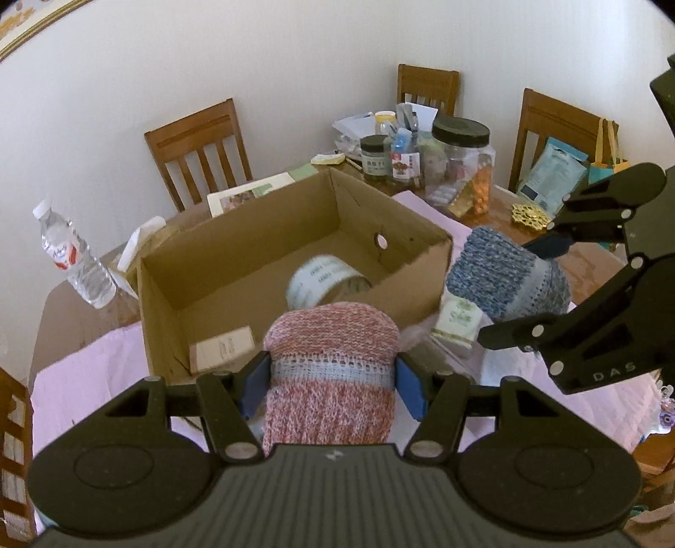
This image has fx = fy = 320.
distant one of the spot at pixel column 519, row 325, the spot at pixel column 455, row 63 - The spot at pixel column 455, row 63.
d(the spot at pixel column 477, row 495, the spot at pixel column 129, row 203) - 55.6 inches.
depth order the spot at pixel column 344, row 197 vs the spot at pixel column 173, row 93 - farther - The spot at pixel column 173, row 93.
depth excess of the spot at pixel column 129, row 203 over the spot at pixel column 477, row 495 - 41.0 inches.
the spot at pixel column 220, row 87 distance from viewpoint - 40.0 inches.
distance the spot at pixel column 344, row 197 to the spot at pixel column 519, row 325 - 12.5 inches.
